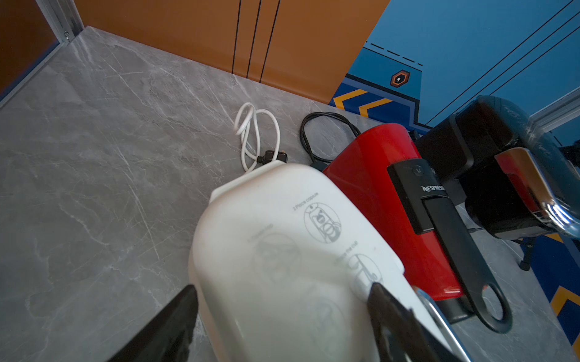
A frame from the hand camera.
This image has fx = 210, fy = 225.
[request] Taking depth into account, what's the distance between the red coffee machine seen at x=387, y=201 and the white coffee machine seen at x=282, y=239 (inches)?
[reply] 6.6 in
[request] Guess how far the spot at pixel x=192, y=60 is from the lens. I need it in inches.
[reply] 19.5 in
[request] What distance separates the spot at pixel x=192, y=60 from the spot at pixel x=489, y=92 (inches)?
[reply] 30.4 in
